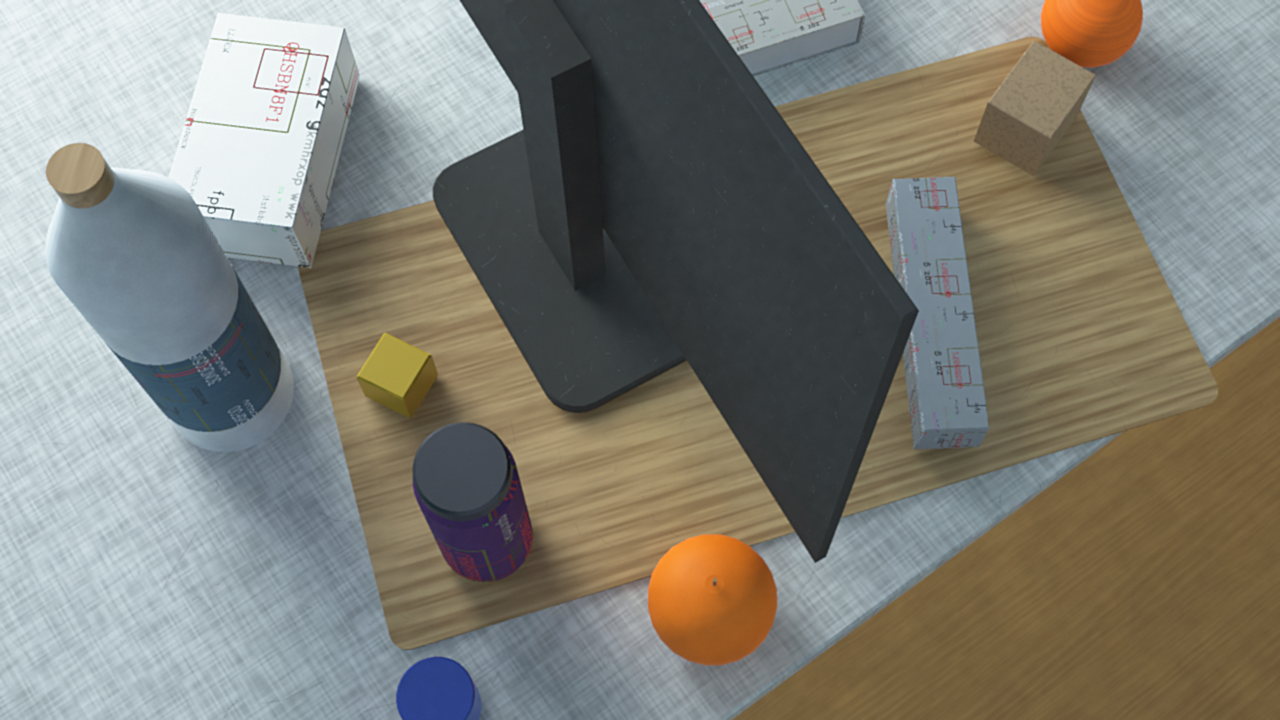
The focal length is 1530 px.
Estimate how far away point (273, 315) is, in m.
1.09
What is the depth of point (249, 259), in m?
1.10
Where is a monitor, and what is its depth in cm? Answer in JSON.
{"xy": [690, 234], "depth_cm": 83.1}
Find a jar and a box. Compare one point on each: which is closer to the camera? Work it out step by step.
Jar: pixel (473, 501), depth ≈ 87.7 cm
Box: pixel (941, 316), depth ≈ 104.0 cm
Compare the depths: 87.7 < 104.0
Answer: jar
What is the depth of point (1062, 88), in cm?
109.0
